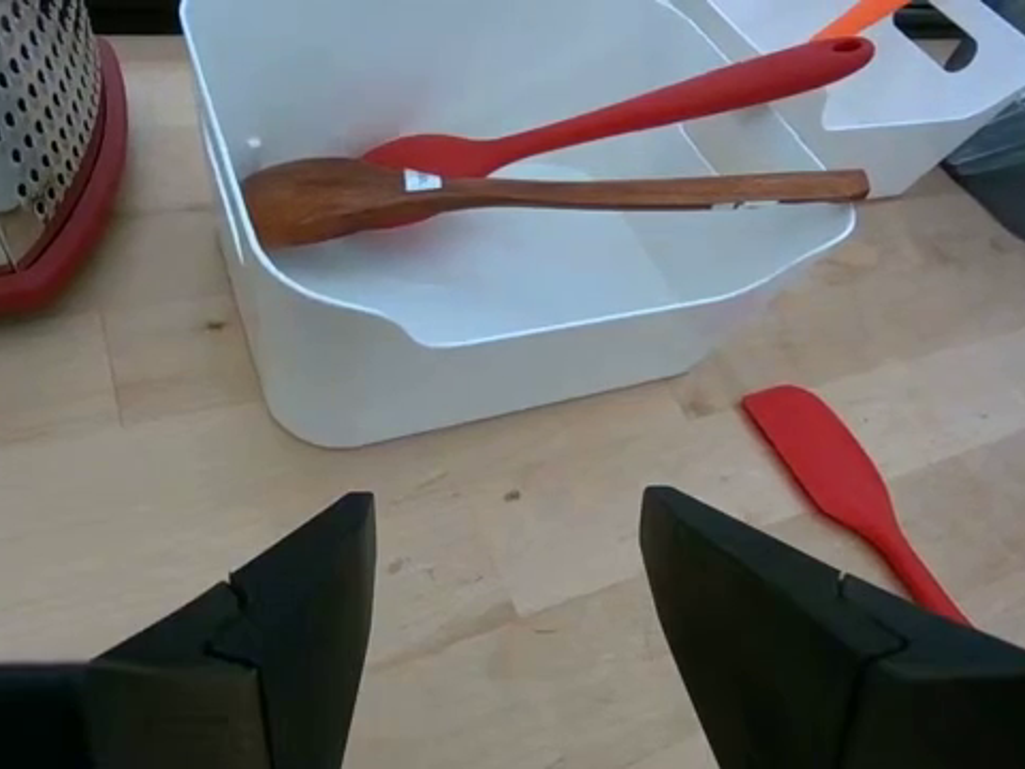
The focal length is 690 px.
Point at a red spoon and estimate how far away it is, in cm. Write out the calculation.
Location: (626, 118)
Endpoints: (394, 168), (872, 55)
Span in the image = sqrt((872 - 394)^2 + (168 - 55)^2) = 491 px
True span ≈ 17.3 cm
Distance from the camera = focal length * true span / span in the image = 690 * 17.3 / 491 = 24.3 cm
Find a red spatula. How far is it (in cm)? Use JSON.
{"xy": [840, 481], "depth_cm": 26.3}
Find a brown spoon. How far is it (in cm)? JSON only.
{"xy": [541, 193], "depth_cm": 23.9}
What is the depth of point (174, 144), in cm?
28.8
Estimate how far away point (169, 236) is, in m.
0.259
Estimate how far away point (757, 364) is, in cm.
29.3
